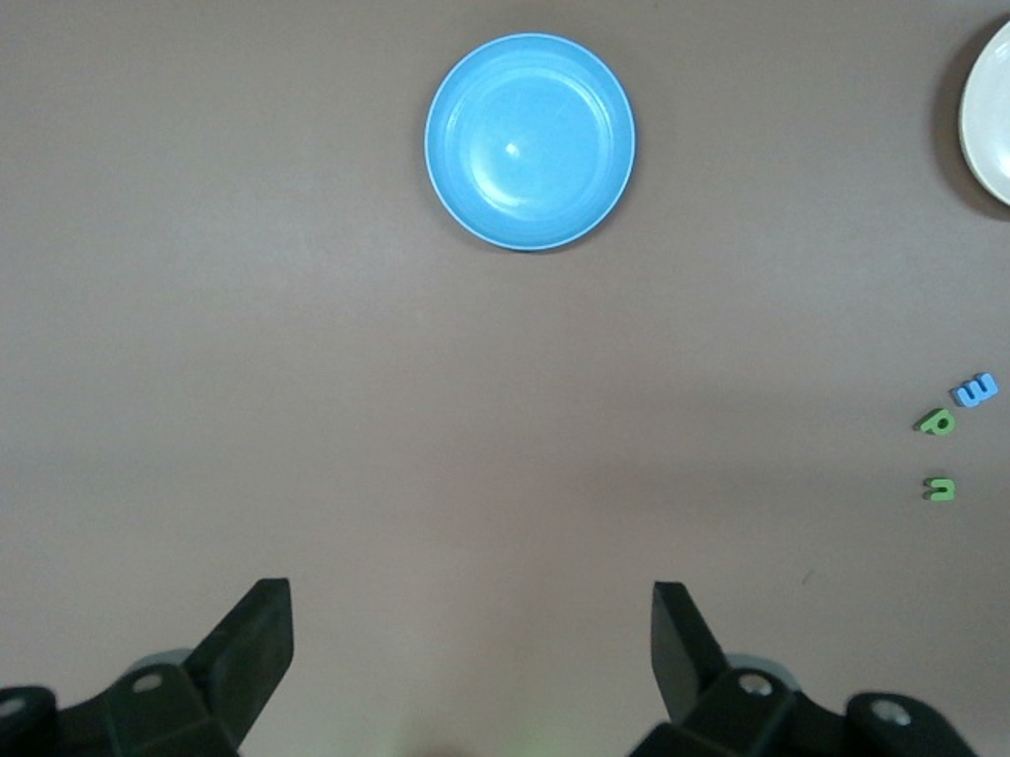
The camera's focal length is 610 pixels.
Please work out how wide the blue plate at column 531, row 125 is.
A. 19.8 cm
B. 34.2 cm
A.

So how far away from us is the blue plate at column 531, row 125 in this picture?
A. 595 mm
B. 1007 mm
A.

